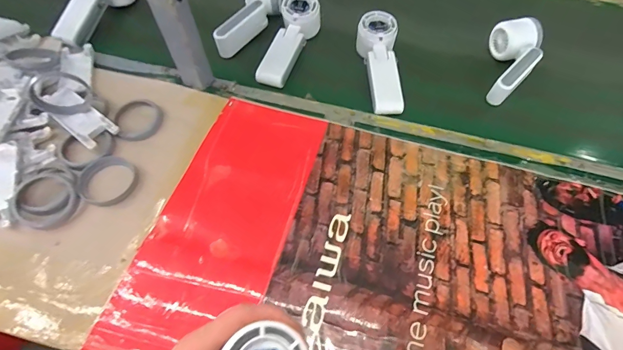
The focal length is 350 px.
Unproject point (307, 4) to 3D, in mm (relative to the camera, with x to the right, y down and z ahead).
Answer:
(-5, -265, 538)

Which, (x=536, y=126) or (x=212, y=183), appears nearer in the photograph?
(x=212, y=183)

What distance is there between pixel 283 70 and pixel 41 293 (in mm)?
377

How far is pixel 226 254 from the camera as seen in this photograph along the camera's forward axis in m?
0.377

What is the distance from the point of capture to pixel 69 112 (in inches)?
17.82

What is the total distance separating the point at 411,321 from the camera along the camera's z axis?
34.1cm

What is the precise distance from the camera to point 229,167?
432 mm

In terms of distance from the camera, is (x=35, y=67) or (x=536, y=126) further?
(x=536, y=126)

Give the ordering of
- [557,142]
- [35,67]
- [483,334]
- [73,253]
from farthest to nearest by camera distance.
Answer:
1. [557,142]
2. [35,67]
3. [73,253]
4. [483,334]

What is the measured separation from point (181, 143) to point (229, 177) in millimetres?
79

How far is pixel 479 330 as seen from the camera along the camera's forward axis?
33.7 cm

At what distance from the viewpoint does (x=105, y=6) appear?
1.894 feet

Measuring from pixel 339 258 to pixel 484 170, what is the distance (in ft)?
0.707

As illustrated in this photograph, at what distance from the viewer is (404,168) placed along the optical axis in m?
0.427

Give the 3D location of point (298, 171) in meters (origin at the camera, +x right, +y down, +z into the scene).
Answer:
(-0.014, -0.004, 0.426)

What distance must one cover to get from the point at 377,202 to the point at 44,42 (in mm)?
539

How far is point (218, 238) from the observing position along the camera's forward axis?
0.386 metres

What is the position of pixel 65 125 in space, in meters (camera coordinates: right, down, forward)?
(-0.295, -0.060, 0.440)

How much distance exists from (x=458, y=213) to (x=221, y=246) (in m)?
0.270

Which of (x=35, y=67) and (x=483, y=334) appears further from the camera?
(x=35, y=67)

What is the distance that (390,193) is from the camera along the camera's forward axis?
410mm

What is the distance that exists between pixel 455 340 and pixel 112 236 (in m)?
0.366

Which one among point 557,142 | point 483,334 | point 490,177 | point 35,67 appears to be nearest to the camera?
point 483,334
